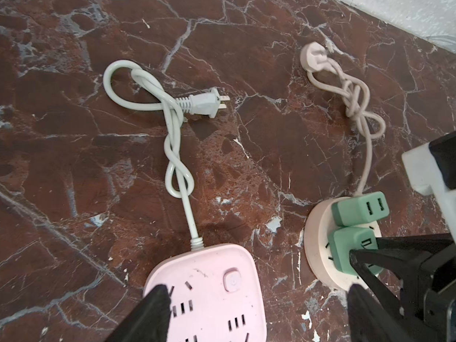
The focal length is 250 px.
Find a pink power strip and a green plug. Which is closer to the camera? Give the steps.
Pink power strip: at (216, 336), depth ≈ 20.5 cm
Green plug: at (363, 209), depth ≈ 26.4 cm
Compare the depths: 20.5 < 26.4
Closer to the camera: pink power strip
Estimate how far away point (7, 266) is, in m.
0.184
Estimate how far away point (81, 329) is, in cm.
19.3
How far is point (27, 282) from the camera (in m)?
0.186
